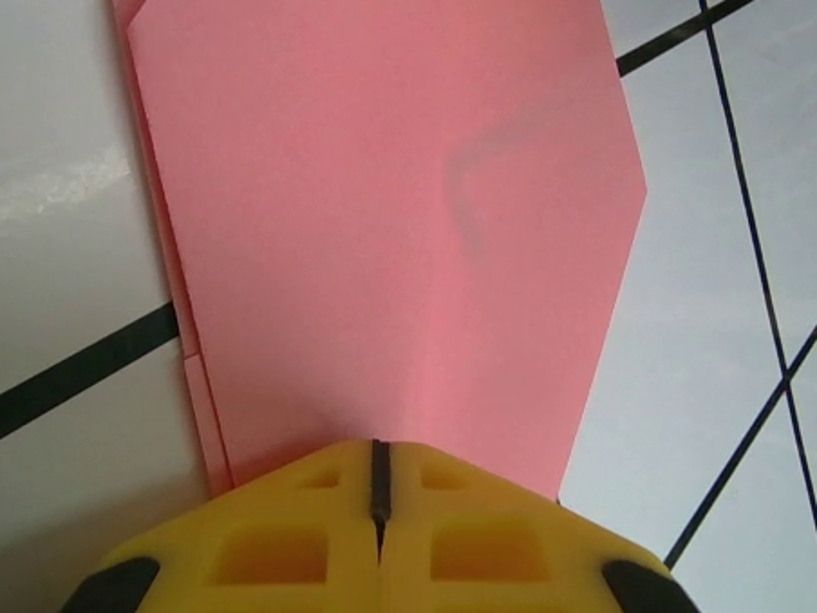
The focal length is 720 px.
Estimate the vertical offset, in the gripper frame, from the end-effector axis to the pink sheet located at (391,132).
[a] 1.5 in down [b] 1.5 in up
[b]
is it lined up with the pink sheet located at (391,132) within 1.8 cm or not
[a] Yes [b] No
[b]
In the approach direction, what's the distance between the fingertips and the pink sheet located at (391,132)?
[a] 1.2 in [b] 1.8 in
[a]
